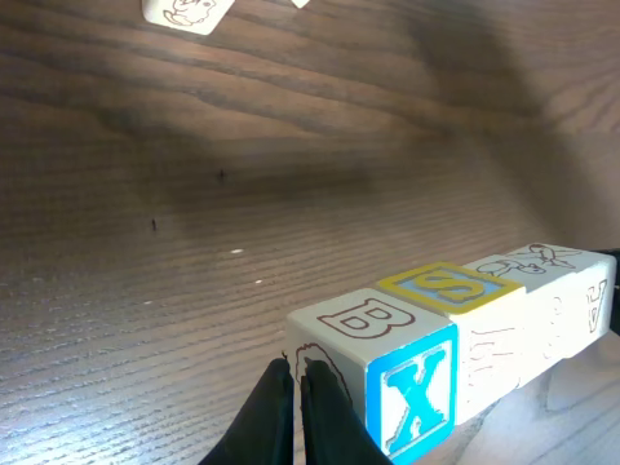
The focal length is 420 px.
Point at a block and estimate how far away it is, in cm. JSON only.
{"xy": [384, 342], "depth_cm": 8.8}
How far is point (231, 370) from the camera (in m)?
0.185
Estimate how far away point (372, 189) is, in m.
0.241
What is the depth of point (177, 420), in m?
0.170
